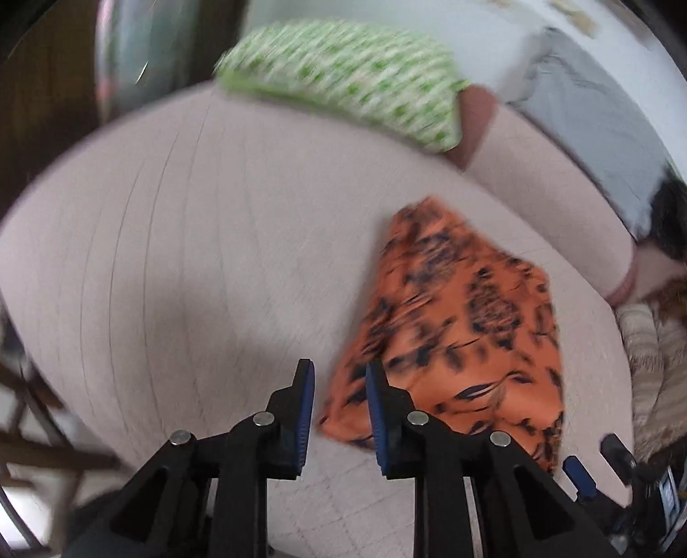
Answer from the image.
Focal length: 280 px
### Tell me how far into the scene pixel column 178, row 150 sits, measured from the camera. (Unit: millimetres)
323

### Looking at this photo, what's the depth of the green-and-white checked pillow located at column 349, row 74 in millimetres?
408

### how much deeper in the frame is pixel column 164, row 199 than pixel column 322, row 449
(Unit: millimetres)
86

### Let me know the depth of pixel column 143, row 407. (Unit: millimetres)
152

### Guess how far the pale pink quilted cushion located at column 183, row 266 is from the lens. (Unit: millimetres)
230

### How far off is pixel column 289, row 174 from whoever took this picture in millimetres?
357

### So how far away from us is pixel column 452, row 159 in this picture in millimetres?
559

### is the camera less than 86 millimetres away from pixel column 389, row 501
Answer yes or no.
no

